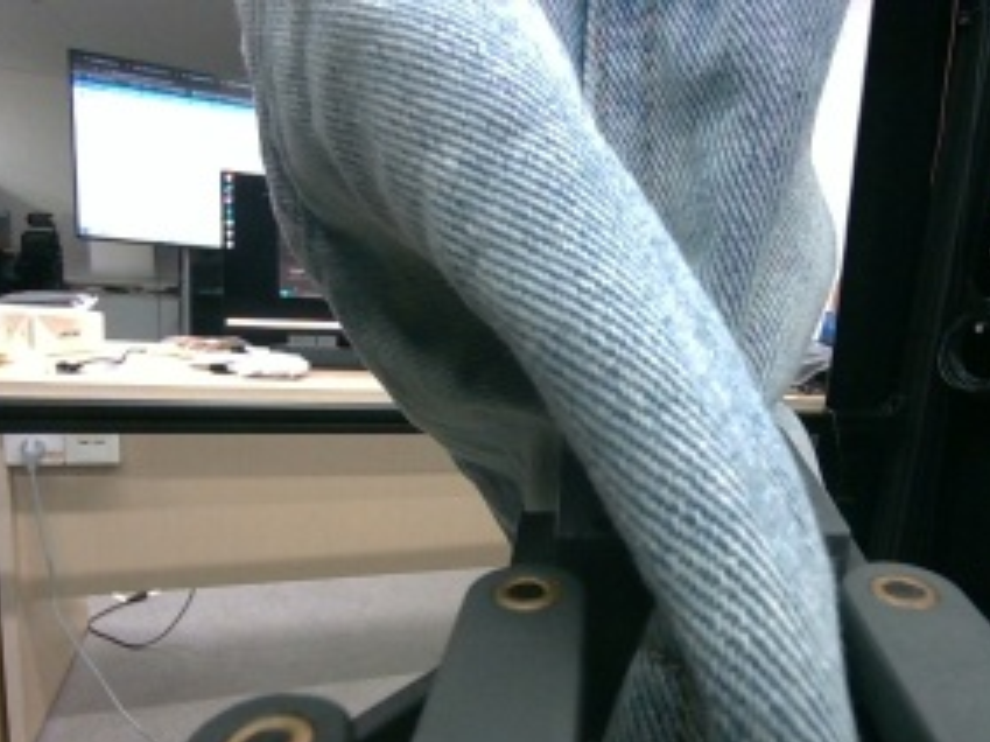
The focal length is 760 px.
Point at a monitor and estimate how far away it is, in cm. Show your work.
Position in the image: (166, 131)
Edge pixels: (155, 243), (169, 69)
Apparent size = √((169 - 155)² + (243 - 69)²) = 175 px
Physical size ≈ 92.2 cm
Distance = focal length · physical size / apparent size = 760 · 92.2 / 175 = 400.4 cm
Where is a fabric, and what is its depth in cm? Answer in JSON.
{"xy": [550, 211], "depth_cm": 7.0}
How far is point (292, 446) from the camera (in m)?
1.55
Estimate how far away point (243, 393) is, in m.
1.26
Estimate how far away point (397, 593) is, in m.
2.39
